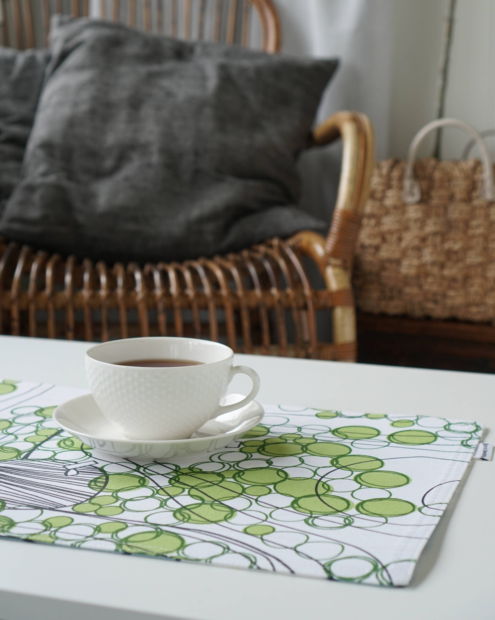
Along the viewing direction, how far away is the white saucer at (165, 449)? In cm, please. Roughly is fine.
approximately 66 centimetres
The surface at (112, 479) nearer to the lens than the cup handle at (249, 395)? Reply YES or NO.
YES
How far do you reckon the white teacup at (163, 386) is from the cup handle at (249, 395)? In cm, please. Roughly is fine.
approximately 9 centimetres
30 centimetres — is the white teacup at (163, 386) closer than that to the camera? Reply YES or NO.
NO
